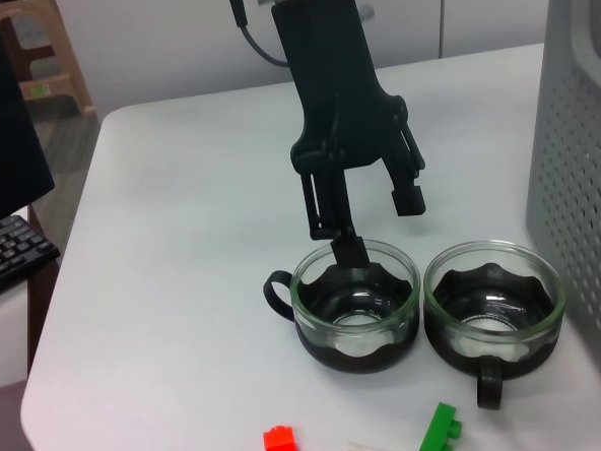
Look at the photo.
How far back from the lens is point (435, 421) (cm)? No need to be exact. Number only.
31

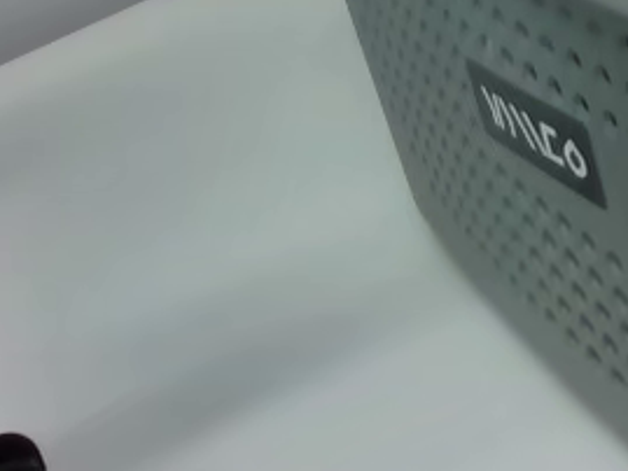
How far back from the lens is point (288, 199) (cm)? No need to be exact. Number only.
52

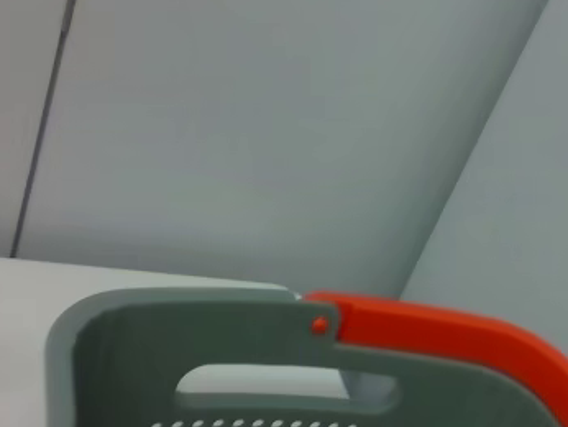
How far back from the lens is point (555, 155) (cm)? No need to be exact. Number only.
67

